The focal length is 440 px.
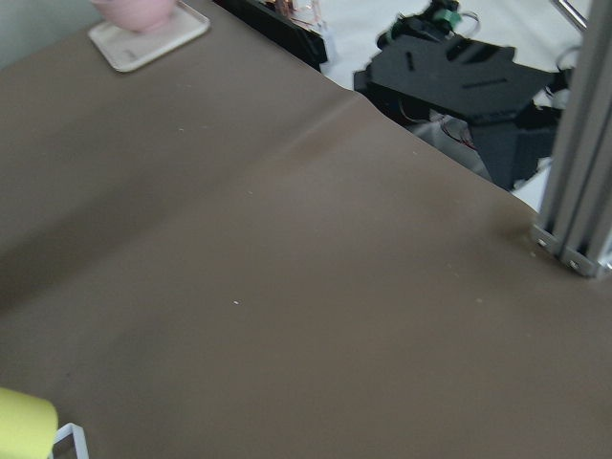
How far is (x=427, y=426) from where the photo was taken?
1.137 feet

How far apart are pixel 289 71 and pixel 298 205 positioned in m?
0.312

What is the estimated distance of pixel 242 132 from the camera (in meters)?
0.662

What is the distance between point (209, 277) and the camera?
498 millimetres

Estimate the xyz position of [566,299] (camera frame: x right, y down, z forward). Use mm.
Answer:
(224, 62, 381)

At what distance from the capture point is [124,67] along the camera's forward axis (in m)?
0.900

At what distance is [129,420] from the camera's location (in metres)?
0.413

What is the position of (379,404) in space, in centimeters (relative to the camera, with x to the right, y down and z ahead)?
(6.0, 14.6, 36.7)

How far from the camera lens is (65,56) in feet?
3.385

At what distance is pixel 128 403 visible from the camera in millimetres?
424

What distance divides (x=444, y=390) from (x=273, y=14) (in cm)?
69.1

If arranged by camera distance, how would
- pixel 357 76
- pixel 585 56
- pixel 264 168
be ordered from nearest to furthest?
1. pixel 585 56
2. pixel 264 168
3. pixel 357 76

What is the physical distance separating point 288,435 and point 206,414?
0.265ft

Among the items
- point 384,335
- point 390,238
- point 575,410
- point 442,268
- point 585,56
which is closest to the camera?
point 585,56

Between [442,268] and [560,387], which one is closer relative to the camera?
[560,387]

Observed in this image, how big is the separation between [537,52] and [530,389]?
65.1cm

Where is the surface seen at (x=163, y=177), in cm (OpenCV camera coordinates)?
(-20.7, -7.3, 64.0)

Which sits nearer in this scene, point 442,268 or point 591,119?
point 591,119

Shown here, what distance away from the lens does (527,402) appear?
340mm

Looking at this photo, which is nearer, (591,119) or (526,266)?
(591,119)

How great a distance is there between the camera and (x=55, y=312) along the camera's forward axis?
0.523 m

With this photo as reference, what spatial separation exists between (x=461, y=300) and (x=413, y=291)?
4.4cm

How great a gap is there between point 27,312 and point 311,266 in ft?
1.165
